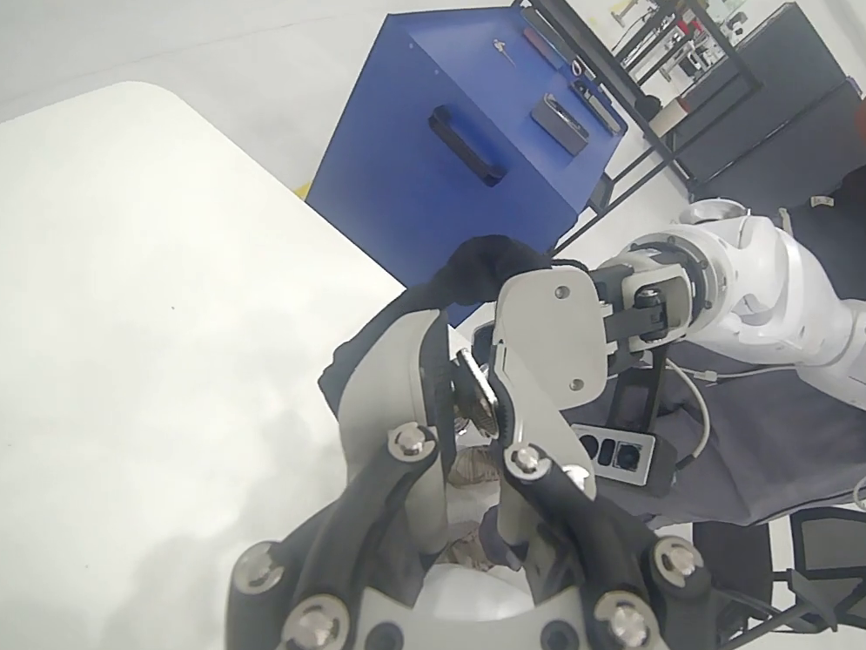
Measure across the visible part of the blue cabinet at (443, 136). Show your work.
Actual size ≈ 41.6 cm
Edge pixels: (352, 89), (583, 209)
Size in the image = sqrt((583 - 352)^2 + (209 - 89)^2) = 260 px
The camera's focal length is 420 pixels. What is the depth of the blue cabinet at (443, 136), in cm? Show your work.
Depth = focal length * actual size / size in the image = 420 * 41.6 / 260 = 67.2 cm
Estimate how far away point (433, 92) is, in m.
0.612
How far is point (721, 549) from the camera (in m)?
1.309
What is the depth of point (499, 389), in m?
0.115
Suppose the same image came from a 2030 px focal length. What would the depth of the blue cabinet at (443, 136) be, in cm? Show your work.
Depth = focal length * actual size / size in the image = 2030 * 41.6 / 260 = 324.8 cm
